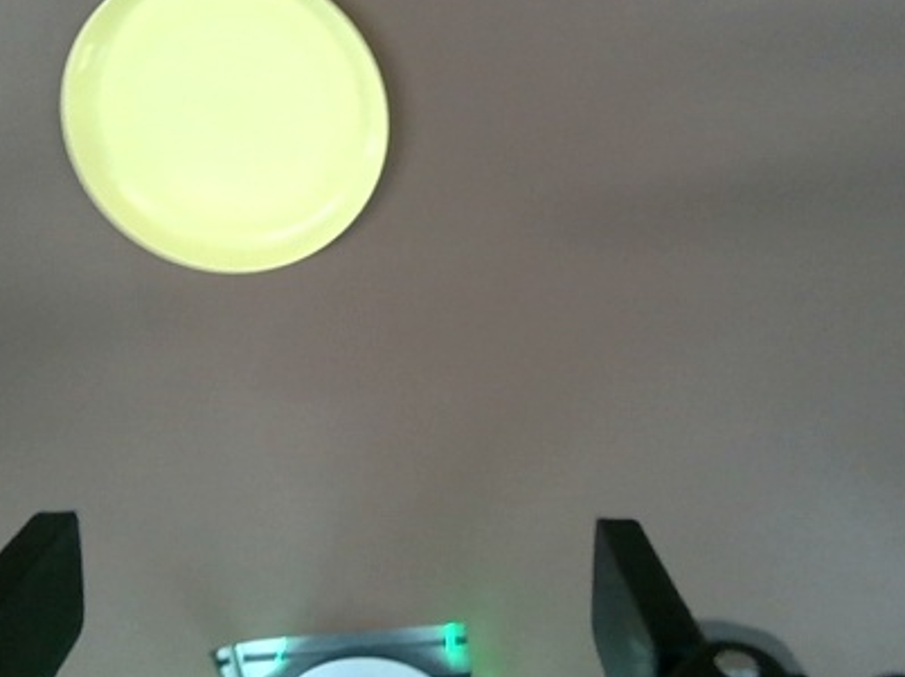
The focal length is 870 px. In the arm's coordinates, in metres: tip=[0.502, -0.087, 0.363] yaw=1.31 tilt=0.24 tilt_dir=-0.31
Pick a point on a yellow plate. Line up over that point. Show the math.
Yellow plate: at (226, 109)
Where the gripper would land: (385, 110)
Error right in the image ~ -0.094 m
Error up in the image ~ -0.001 m
Image right, in the arm's axes = (cos(yaw), sin(yaw)) = (cos(1.31), sin(1.31)) = (0.258, 0.966)
Image up, in the arm's axes = (-sin(yaw), cos(yaw)) = (-0.966, 0.258)
Move = error right * image right + error up * image up = -0.094 * (0.258, 0.966) + (-0.001) * (-0.966, 0.258) = (-0.023, -0.091) m
New position = tip + move = (0.502, -0.087) + (-0.023, -0.091) = (0.479, -0.178) m
Distance to move = sqrt((-0.023)**2 + (-0.091)**2) = 0.094 m
Lined up before moving (within 0.02 m)? 0.094 >= 0.02, so no
